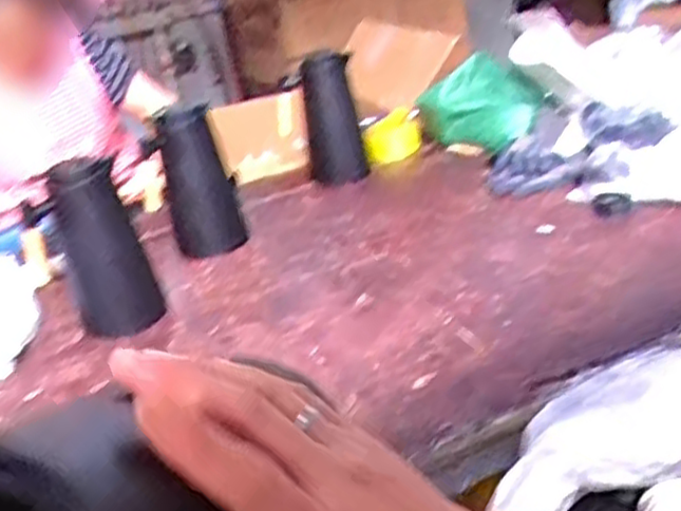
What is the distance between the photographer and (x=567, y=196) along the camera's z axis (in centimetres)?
124.5

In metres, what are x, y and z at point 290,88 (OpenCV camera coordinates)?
(-0.099, -0.335, 1.520)

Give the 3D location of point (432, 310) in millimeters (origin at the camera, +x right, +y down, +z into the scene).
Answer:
(122, 74, 1008)

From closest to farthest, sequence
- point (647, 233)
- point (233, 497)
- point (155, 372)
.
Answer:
point (233, 497)
point (155, 372)
point (647, 233)

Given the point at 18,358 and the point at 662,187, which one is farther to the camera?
the point at 662,187

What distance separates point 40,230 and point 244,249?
354 mm

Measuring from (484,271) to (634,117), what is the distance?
0.44 m

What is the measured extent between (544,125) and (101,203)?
29.43 inches

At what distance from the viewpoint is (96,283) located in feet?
3.67

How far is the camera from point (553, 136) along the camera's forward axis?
51.96 inches

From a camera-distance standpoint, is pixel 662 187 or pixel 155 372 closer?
pixel 155 372

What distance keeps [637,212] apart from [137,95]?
3.826 ft

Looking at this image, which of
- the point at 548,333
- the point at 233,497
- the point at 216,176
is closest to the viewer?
the point at 233,497

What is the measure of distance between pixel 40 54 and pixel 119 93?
182mm

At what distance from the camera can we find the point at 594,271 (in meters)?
1.04

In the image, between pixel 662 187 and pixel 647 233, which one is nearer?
pixel 647 233

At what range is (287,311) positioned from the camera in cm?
107.9

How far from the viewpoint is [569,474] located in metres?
0.68

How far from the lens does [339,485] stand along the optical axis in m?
0.28

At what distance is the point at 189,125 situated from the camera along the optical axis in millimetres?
1279

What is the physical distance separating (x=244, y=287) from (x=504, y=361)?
45.0cm

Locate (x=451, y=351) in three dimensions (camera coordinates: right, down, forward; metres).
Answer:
(0.137, 0.118, 0.935)

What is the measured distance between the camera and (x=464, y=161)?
58.13 inches
